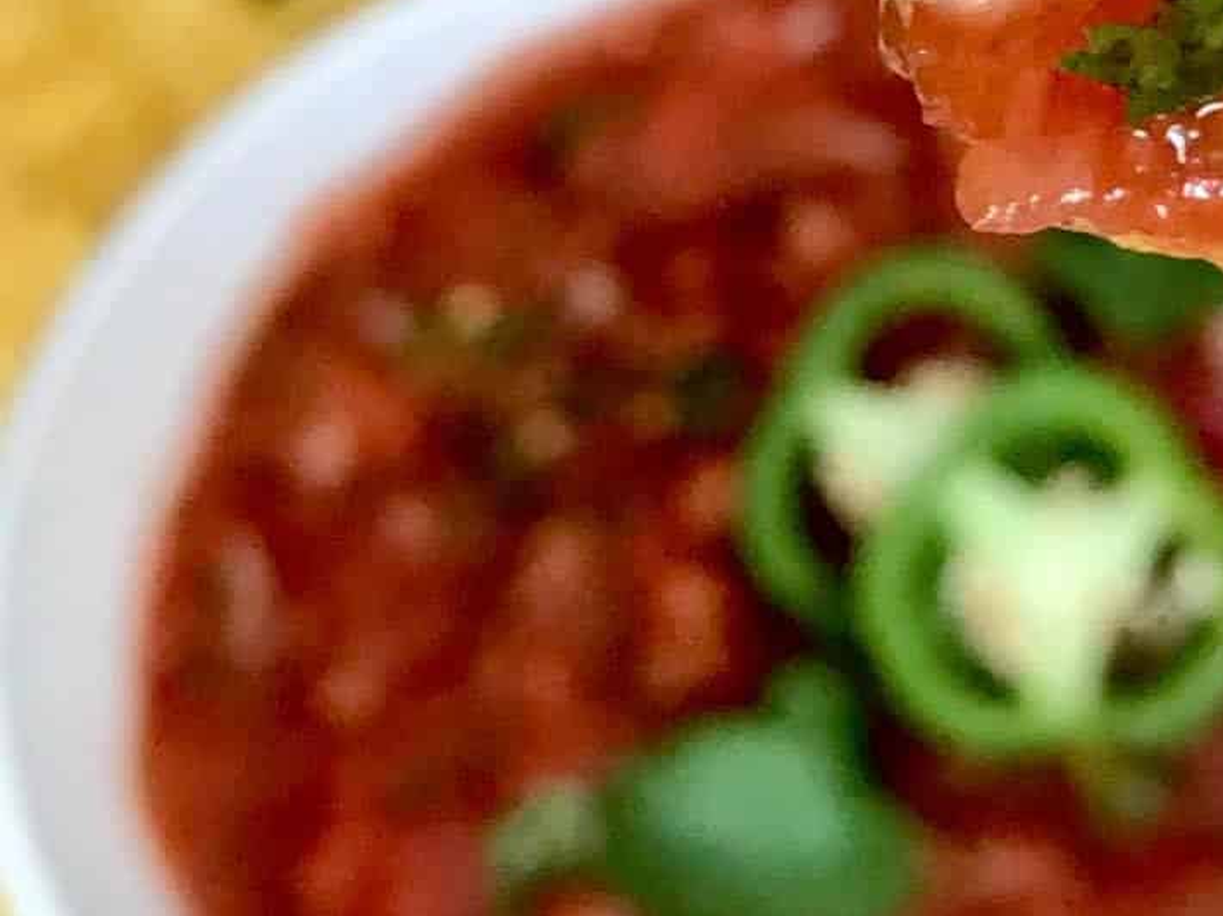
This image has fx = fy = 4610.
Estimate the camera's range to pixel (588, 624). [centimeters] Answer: 29.7 centimeters.
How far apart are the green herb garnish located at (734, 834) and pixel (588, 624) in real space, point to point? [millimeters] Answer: 20 millimeters.
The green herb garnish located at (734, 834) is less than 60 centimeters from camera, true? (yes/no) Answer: Yes.
